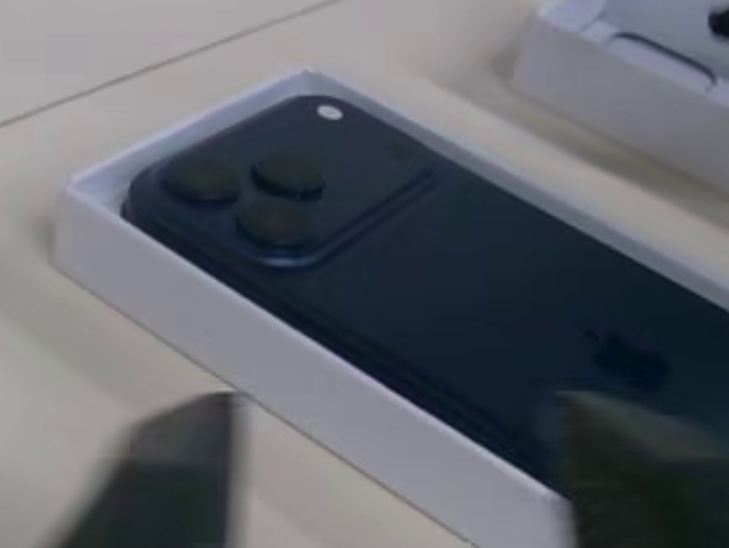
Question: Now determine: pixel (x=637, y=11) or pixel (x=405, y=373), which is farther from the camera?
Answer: Pixel (x=637, y=11)

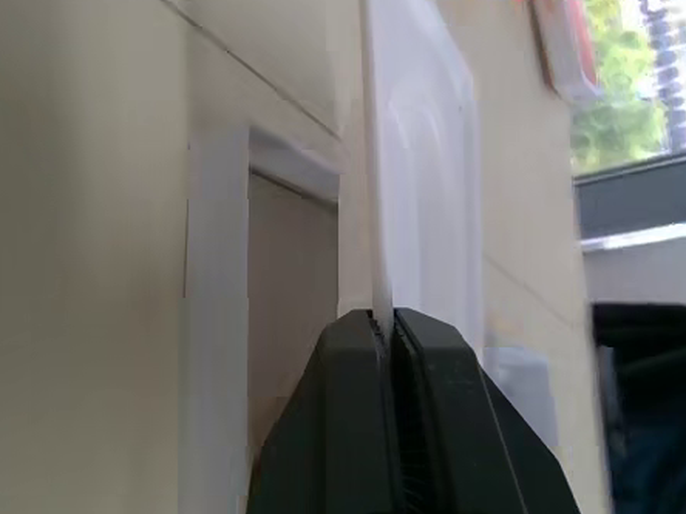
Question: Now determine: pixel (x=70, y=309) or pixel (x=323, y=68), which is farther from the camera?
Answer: Pixel (x=323, y=68)

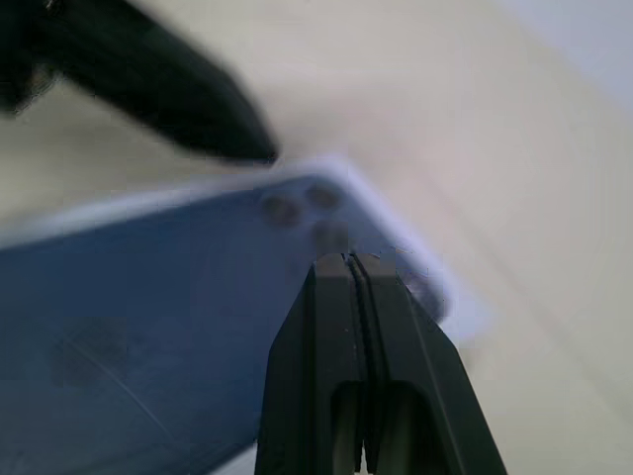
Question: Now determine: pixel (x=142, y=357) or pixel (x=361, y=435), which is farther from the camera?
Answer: Pixel (x=142, y=357)

